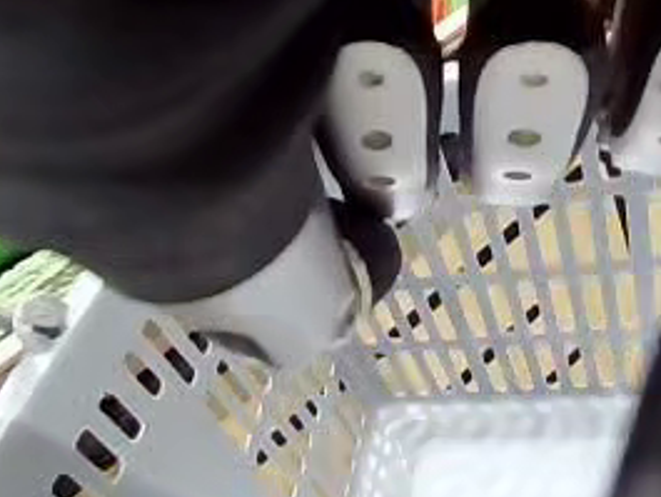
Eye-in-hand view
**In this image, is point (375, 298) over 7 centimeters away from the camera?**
yes

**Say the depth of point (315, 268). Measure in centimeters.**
Roughly 10.1 centimeters from the viewpoint.

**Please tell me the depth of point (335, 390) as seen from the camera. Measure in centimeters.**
I'd say 37.1 centimeters.

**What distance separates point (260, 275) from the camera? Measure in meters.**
Somewhere near 0.095 meters.

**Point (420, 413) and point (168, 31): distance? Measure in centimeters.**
roughly 34.2 centimeters

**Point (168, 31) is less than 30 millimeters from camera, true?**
no

